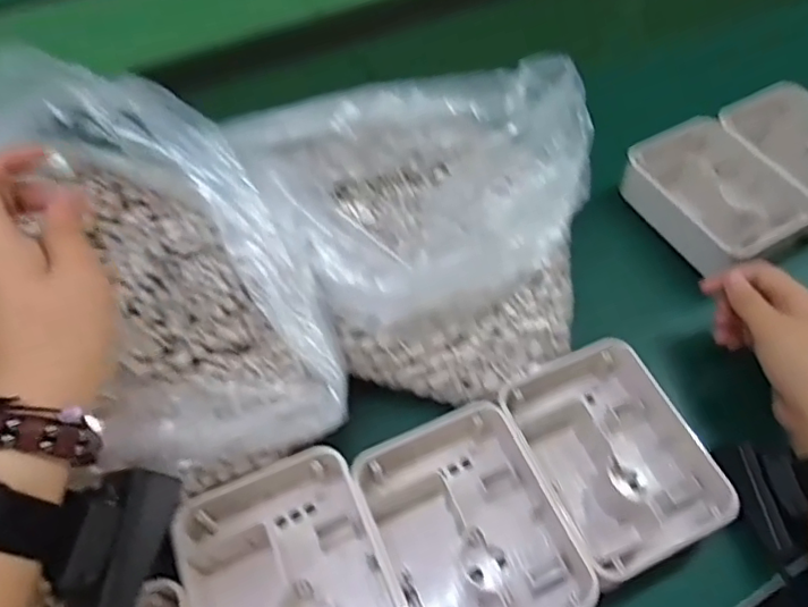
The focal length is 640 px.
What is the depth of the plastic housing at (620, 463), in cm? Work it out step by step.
Edge pixels: (567, 355), (676, 554)
True size ≈ 14.3 cm
Apparent size = √((676 − 567)² + (554 − 355)²) = 227 px
Depth = focal length × true size ÷ apparent size = 640 × 14.3 ÷ 227 = 40.3 cm
